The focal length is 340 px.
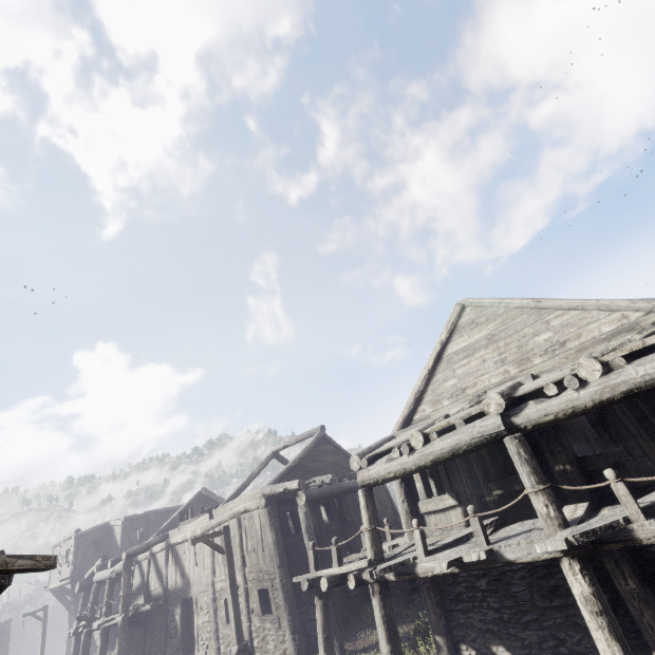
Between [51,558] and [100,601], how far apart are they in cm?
3100

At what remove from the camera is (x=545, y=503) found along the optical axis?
6.33m

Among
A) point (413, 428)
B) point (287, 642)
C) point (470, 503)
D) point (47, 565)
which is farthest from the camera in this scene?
point (287, 642)

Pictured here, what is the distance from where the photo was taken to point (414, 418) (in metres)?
11.7

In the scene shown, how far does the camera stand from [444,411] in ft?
35.9

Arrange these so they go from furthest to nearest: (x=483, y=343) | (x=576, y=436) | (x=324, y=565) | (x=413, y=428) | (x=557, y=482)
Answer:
(x=576, y=436), (x=324, y=565), (x=413, y=428), (x=483, y=343), (x=557, y=482)

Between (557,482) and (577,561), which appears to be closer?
(577,561)

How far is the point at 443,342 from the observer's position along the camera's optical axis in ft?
36.8

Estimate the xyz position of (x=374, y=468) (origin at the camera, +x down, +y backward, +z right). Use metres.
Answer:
(3.95, -9.44, 1.32)

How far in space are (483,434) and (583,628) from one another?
4.50 metres

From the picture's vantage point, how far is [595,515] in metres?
6.81

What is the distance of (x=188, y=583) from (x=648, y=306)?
22.2m

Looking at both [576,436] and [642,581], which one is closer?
[642,581]

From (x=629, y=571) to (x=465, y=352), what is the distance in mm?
5913

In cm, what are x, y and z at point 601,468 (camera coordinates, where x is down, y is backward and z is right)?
(320, -761, 620)

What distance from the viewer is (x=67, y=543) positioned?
26.4 metres

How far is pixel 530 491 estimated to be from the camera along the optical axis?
648 centimetres

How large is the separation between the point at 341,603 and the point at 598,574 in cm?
1093

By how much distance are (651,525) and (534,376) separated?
4.17 m

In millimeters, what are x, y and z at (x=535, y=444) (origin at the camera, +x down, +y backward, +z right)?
(2986, -8577, 5287)

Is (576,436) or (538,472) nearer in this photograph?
(538,472)

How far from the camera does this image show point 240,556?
601 inches

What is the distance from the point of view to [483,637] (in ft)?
27.8
